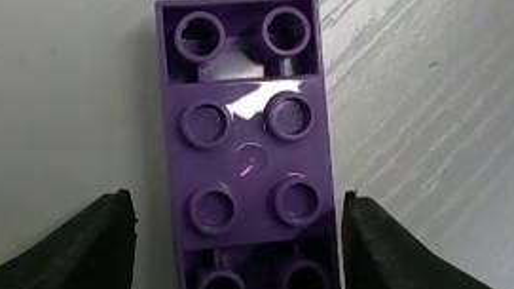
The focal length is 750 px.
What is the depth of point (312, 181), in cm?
13.3
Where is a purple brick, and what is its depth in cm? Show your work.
Location: (243, 77)
Edge pixels: (170, 167), (328, 154)
Size in the image = √((328 - 170)² + (167 - 154)²) = 159 px
True size ≈ 2.9 cm
Distance from the camera = focal length × true size / size in the image = 750 × 2.9 / 159 = 13.7 cm
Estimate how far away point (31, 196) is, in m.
0.153
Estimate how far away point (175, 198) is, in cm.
13.1
